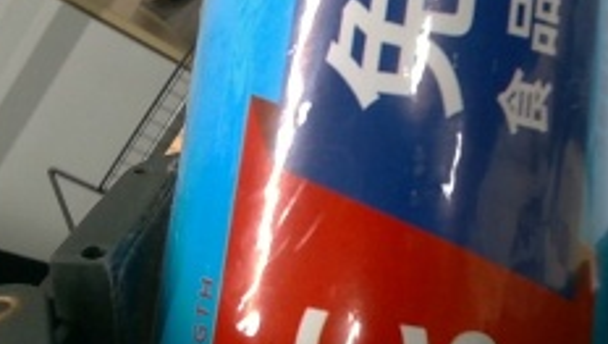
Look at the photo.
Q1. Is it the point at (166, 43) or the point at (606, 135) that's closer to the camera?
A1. The point at (606, 135)

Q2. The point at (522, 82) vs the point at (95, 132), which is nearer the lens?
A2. The point at (522, 82)

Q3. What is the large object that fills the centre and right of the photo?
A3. A glossy printed product package

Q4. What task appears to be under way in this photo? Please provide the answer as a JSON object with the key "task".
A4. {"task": "handling or approaching a packaged product"}

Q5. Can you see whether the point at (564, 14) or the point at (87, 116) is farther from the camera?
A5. The point at (87, 116)

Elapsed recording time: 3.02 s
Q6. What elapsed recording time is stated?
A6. 3.02 seconds

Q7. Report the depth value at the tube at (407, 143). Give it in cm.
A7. 6.0 centimeters

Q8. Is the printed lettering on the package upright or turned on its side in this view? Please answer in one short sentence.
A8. The printed lettering is tilted, with some of it turned on its side.

